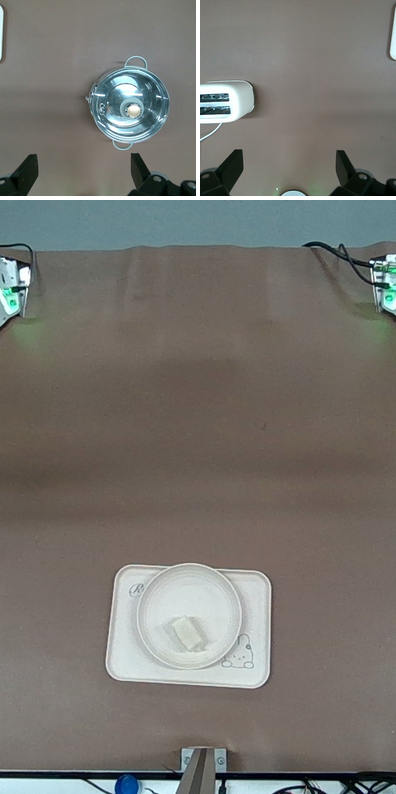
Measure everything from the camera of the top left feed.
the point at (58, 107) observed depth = 0.630 metres
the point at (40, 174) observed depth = 0.675 metres
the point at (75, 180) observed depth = 0.681 metres
